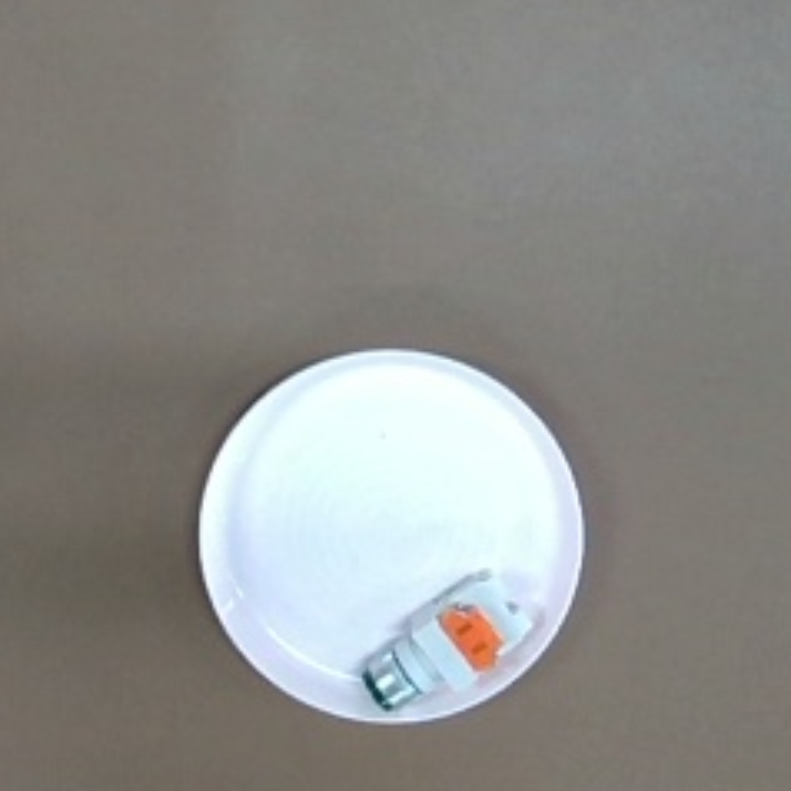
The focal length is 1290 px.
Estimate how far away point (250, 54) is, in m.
0.611
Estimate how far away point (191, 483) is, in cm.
64.1
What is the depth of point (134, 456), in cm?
64.1
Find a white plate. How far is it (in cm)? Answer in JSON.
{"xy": [383, 476], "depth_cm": 62.6}
